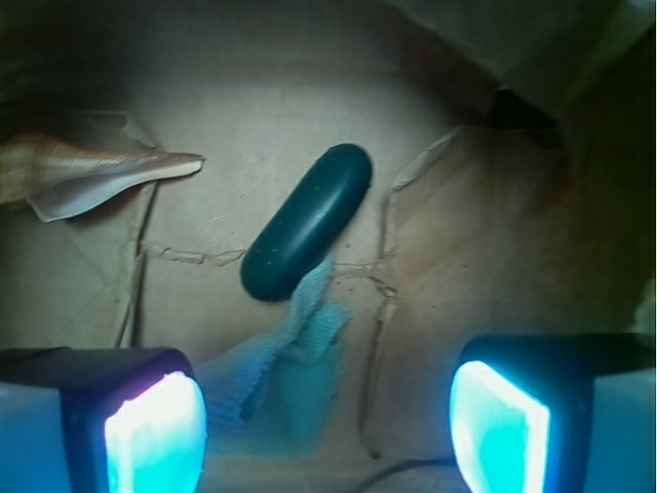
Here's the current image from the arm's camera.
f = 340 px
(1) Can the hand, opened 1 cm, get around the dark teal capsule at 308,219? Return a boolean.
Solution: False
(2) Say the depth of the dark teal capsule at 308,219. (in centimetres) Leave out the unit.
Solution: 12.6
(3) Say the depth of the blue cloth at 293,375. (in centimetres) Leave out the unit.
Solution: 13.4
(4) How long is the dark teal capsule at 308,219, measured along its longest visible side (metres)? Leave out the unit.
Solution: 0.072
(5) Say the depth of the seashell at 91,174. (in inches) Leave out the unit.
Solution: 4.9
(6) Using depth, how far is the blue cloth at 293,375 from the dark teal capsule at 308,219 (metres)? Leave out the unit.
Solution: 0.062
